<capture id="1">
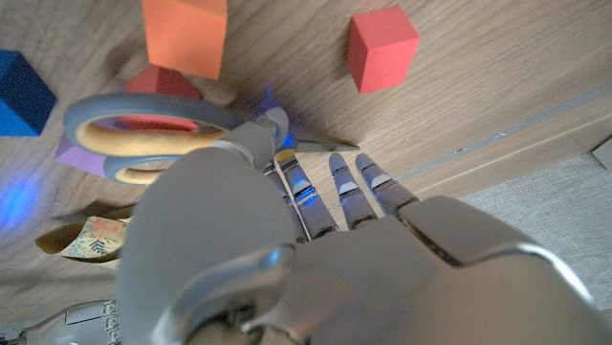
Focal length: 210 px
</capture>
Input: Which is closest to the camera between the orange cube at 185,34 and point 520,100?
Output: The orange cube at 185,34.
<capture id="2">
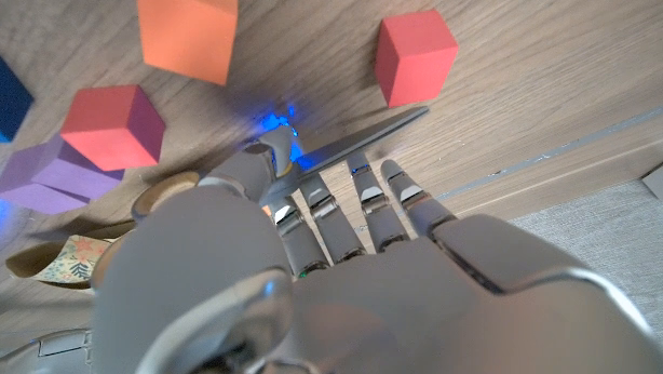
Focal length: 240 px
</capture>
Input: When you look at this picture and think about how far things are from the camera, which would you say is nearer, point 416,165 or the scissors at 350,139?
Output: The scissors at 350,139.
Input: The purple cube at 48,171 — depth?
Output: 10.9 centimetres.
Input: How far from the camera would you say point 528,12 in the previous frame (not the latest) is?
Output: 13.6 centimetres.
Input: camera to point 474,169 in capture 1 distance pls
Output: 35.9 centimetres.
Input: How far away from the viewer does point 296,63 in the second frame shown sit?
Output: 12.1 centimetres.
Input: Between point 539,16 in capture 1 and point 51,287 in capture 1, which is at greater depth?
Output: Point 51,287 in capture 1.
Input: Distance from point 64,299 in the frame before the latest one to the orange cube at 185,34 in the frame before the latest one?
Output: 66.8 centimetres.
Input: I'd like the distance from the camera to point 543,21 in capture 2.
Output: 13.6 centimetres.
